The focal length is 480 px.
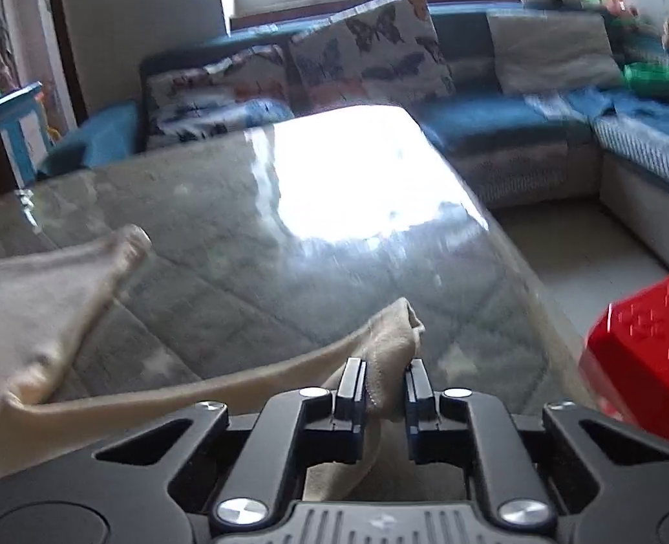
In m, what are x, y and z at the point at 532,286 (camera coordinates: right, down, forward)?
(0.111, 0.009, 0.256)

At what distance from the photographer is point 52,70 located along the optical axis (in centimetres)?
356.0

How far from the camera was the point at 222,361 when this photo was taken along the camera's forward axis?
0.247 m

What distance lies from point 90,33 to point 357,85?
1299mm

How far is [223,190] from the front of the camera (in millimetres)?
449

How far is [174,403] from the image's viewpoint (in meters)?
0.216

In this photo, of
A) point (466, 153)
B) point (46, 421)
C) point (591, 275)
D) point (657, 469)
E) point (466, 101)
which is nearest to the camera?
point (657, 469)

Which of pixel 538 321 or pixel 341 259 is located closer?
pixel 538 321

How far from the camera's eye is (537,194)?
1.552 metres

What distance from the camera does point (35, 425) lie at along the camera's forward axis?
20.0 cm

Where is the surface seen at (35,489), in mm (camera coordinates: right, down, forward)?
(-46, 33, 57)

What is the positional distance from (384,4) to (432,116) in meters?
0.568

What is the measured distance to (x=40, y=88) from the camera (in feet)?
9.871

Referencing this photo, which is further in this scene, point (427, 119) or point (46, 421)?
point (427, 119)

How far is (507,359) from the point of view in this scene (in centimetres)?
21.4

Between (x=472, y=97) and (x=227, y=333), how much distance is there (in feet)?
5.849

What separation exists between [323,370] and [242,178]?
0.306 m

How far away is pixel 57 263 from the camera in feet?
1.209

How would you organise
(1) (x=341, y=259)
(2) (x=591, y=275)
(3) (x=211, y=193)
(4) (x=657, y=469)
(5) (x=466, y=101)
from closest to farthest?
(4) (x=657, y=469) < (1) (x=341, y=259) < (3) (x=211, y=193) < (2) (x=591, y=275) < (5) (x=466, y=101)

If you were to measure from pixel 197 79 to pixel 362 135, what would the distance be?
1.542m

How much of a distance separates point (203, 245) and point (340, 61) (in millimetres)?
1672

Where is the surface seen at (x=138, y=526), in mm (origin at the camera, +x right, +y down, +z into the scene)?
(-26, 33, 53)
